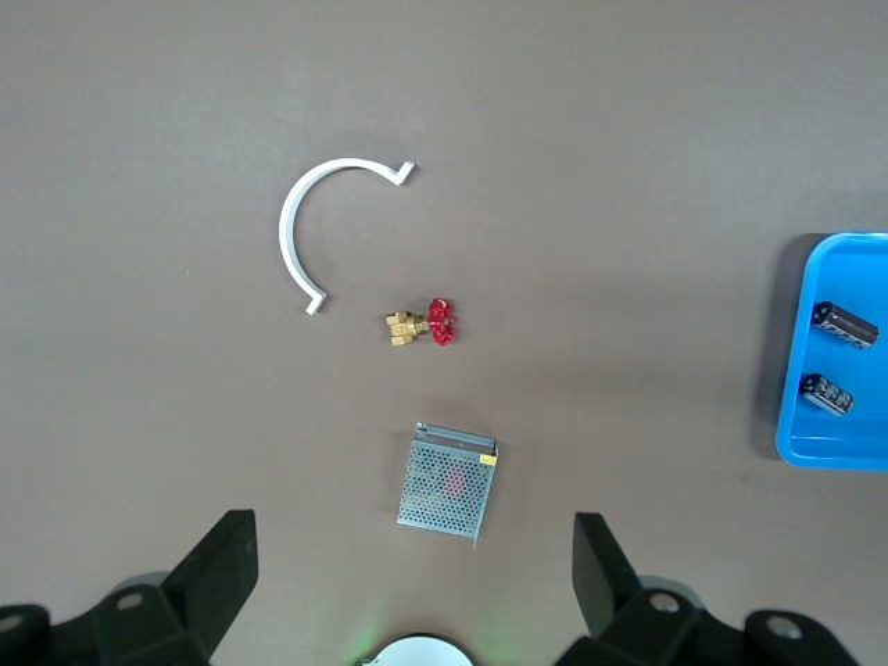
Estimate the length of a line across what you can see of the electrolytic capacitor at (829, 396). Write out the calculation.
True size ≈ 5.8 cm
Edges: (802, 380), (849, 408)
Size in pixels = √((849 − 802)² + (408 − 380)²) = 55 px
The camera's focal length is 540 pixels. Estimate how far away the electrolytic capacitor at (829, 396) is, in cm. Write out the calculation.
Distance = focal length × true size / size in pixels = 540 × 5.8 / 55 = 56.9 cm
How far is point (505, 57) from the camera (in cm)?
55.5
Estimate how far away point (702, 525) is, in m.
0.665
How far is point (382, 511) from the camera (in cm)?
68.2
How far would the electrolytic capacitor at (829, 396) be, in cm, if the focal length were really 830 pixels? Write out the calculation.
Distance = focal length × true size / size in pixels = 830 × 5.8 / 55 = 87.5 cm
